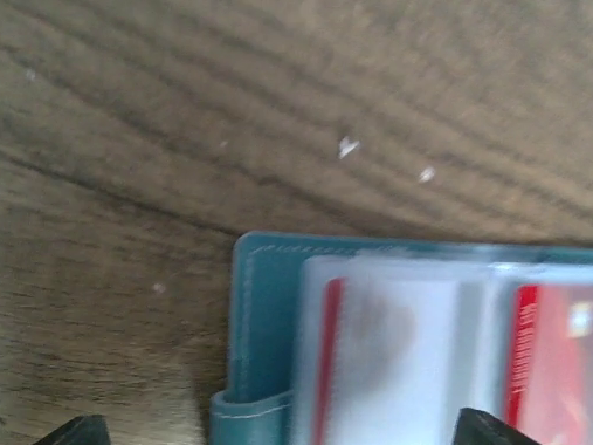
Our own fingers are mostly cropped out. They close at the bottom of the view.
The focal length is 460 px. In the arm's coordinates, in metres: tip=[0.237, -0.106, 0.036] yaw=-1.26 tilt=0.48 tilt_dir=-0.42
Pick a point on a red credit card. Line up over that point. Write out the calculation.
Red credit card: at (574, 330)
Going straight down, the gripper lands at: (258, 410)
Error right in the picture ≈ 0.101 m
Error up in the picture ≈ 0.012 m
Picture right, in the arm's axes = (cos(yaw), sin(yaw)) = (cos(-1.26), sin(-1.26)) = (0.306, -0.952)
Picture up, in the arm's axes = (-sin(yaw), cos(yaw)) = (0.952, 0.306)
Move = error right × picture right + error up × picture up = 0.101 × (0.306, -0.952) + 0.012 × (0.952, 0.306) = (0.042, -0.092) m
Target = tip + move = (0.237, -0.106) + (0.042, -0.092) = (0.279, -0.198) m
Distance to move = √(0.042² + (-0.092)²) = 0.101 m
Lined up already (within 0.02 m)? 0.101 ≥ 0.02, so no
